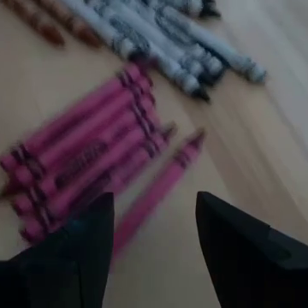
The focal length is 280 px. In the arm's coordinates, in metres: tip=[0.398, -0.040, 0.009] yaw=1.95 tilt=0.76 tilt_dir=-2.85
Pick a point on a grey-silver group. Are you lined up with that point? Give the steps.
Grey-silver group: at (153, 30)
Spot straight below the gripper: (152, 210)
Offset right in the image: about 0.002 m
Offset up in the image: about 0.097 m
Image right, in the arm's axes = (cos(yaw), sin(yaw)) = (cos(1.95), sin(1.95)) = (-0.370, 0.929)
Image up, in the arm's axes = (-sin(yaw), cos(yaw)) = (-0.929, -0.370)
Move = offset right * image right + offset up * image up = 0.002 * (-0.370, 0.929) + 0.097 * (-0.929, -0.370) = (-0.091, -0.034) m
Goal = tip + move = (0.398, -0.040) + (-0.091, -0.034) = (0.307, -0.074) m
Length of the move = sqrt((-0.091)^2 + (-0.034)^2) = 0.097 m
Lined up (within 0.02 m)? 0.097 >= 0.02, so no
